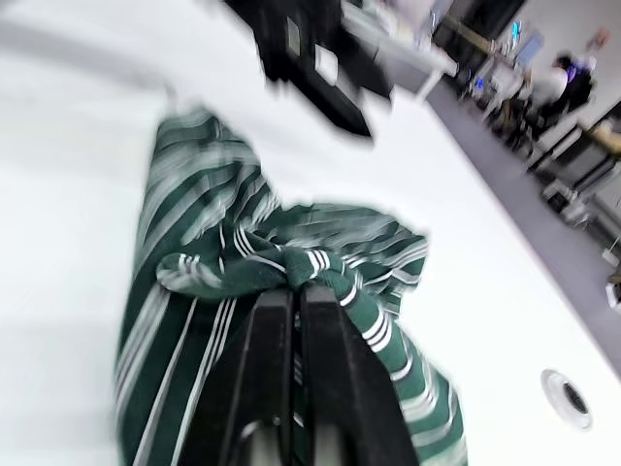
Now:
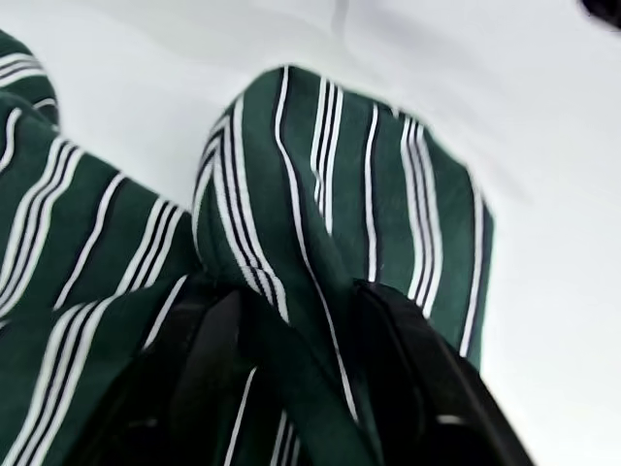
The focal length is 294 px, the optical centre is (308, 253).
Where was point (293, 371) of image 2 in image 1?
moved
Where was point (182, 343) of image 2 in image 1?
on the gripper
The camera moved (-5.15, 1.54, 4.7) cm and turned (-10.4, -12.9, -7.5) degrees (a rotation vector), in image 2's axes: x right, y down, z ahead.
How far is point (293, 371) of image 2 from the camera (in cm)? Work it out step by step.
Match in image 1: it moved, so can't triangulate
Depth by eye ~ 8.8 cm
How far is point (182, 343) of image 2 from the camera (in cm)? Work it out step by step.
Match in image 1: it moves with the camera, so can't triangulate
Depth by eye ~ 6.3 cm
